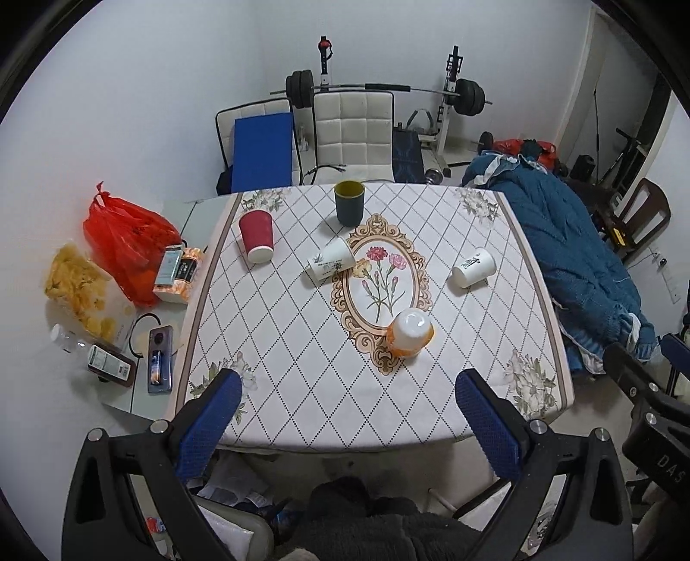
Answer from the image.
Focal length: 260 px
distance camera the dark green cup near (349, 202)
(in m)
0.587

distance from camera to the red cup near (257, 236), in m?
0.571

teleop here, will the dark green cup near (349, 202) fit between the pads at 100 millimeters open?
yes

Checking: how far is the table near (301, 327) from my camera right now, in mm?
528

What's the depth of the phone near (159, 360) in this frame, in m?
0.468

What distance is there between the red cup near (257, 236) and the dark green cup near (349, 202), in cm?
22.7

